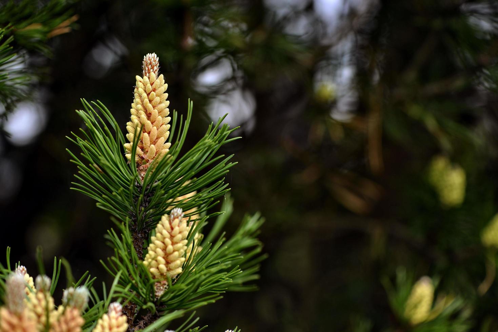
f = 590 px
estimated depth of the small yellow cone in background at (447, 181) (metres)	0.42
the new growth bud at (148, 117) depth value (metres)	0.22
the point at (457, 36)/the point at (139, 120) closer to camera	point at (139, 120)
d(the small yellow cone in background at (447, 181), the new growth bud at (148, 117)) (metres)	0.27
